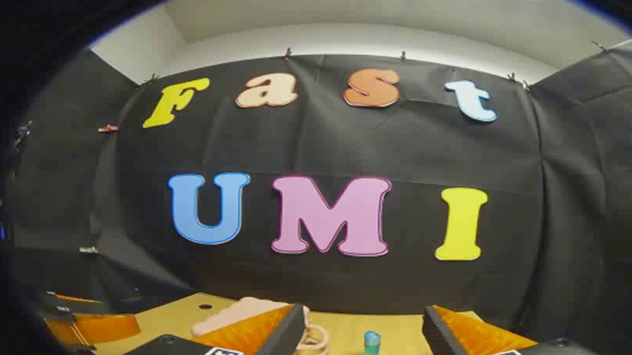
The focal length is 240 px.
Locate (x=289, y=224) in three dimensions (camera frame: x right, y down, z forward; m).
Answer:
(-0.083, 0.161, 0.709)

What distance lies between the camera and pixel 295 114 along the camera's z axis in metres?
0.76

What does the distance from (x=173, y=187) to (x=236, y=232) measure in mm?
345

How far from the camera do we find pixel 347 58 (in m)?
0.77

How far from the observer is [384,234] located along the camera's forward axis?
2.157 feet

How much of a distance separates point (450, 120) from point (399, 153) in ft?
0.77

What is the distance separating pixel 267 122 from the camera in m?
0.78

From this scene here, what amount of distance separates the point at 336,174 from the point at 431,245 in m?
0.38

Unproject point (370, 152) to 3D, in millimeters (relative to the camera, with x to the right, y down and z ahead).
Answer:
(159, -88, 697)

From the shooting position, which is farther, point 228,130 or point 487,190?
point 228,130

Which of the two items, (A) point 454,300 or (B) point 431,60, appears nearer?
(A) point 454,300

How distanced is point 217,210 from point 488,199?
91.2cm

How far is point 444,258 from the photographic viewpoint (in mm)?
614

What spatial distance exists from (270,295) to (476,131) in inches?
37.95

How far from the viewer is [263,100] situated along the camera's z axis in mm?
804

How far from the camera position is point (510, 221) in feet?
1.90

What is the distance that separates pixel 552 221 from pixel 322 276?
89.2 cm

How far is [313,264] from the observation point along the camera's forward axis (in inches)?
27.06

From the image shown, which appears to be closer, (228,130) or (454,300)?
(454,300)

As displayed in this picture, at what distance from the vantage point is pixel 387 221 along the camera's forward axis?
660 millimetres

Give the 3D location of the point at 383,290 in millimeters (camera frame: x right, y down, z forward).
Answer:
(206, 399, 640)
